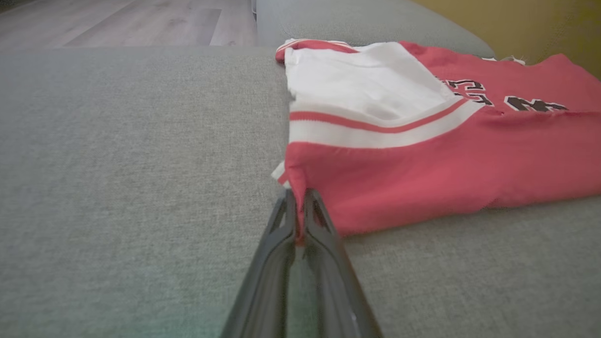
<question>How far from the camera would you say the yellow wall at (526, 18) is, in inches? Format: JSON</question>
<answer>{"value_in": 21.6}</answer>
<question>What depth would a depth sensor at the camera report for the point at (374, 299), in inches? Format: JSON</question>
<answer>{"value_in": 3.6}</answer>
<question>Which would the camera see as farther away: the point at (213, 126) or the point at (156, 10)? Format: JSON</question>
<answer>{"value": "point at (156, 10)"}</answer>
<question>How far back from the lens is the point at (508, 324), in inches? Format: JSON</question>
<answer>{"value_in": 3.6}</answer>
<question>At what distance from the camera does the point at (410, 187) appear, in inches? Format: JSON</question>
<answer>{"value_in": 4.7}</answer>
